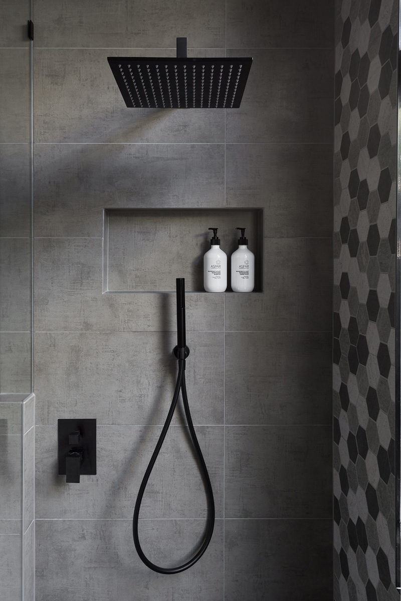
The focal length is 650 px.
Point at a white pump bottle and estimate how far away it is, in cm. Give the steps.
Location: (242, 266)
Edges: (242, 291), (243, 227)
Size in pixels = √((243 - 242)² + (291 - 227)²) = 64 px
True size ≈ 20.6 cm
Depth = focal length × true size / size in pixels = 650 × 20.6 / 64 = 209.2 cm
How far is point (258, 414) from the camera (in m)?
2.08
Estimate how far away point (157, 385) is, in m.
2.07
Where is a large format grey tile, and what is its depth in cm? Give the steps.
Location: (125, 376)
Edges: (35, 376), (222, 376)
Size in pixels = 222 - 35 = 187 px
True size ≈ 59.8 cm
Depth = focal length × true size / size in pixels = 650 × 59.8 / 187 = 207.9 cm
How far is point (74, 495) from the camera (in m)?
2.07
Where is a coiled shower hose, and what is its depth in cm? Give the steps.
Location: (202, 465)
Edges: (173, 573), (183, 277)
Size in pixels = √((183 - 173)² + (573 - 277)²) = 296 px
True size ≈ 91.7 cm
Depth = focal length × true size / size in pixels = 650 × 91.7 / 296 = 201.4 cm
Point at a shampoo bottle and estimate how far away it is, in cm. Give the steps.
Location: (214, 266)
Edges: (214, 227), (214, 291)
Size in pixels = 291 - 227 = 64 px
True size ≈ 20.5 cm
Depth = focal length × true size / size in pixels = 650 × 20.5 / 64 = 208.2 cm
